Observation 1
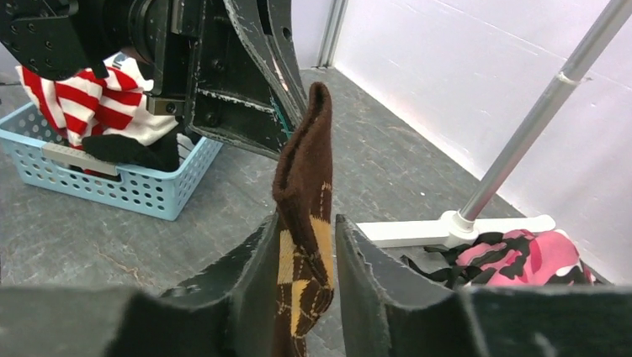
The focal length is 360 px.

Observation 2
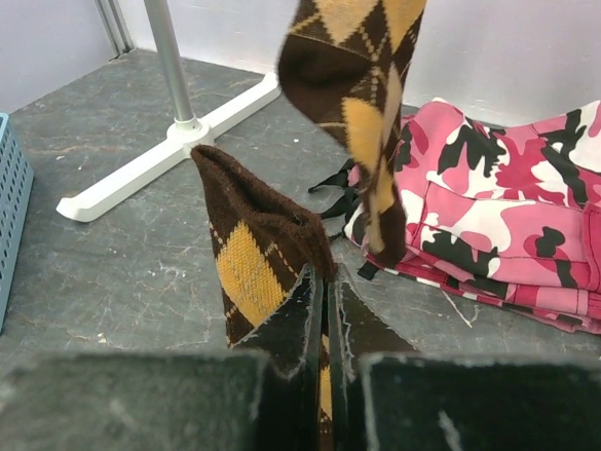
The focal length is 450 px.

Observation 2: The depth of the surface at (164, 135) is 0.649 m.
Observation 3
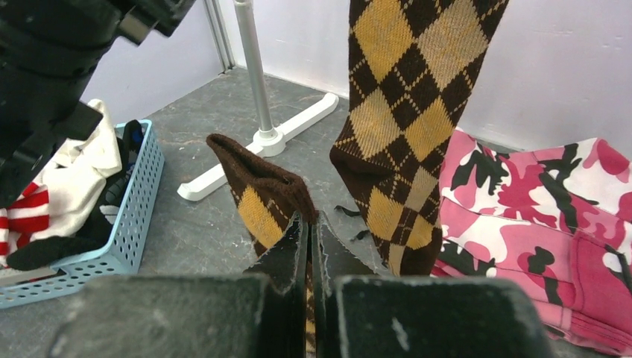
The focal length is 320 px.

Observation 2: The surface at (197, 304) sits 0.424 m from the camera.
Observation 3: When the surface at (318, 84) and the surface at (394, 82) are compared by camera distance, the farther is the surface at (318, 84).
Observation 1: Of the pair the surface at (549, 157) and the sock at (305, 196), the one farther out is the surface at (549, 157).
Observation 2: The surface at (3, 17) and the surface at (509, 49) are 0.793 m apart.
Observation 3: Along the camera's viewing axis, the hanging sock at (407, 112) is 0.186 m out.
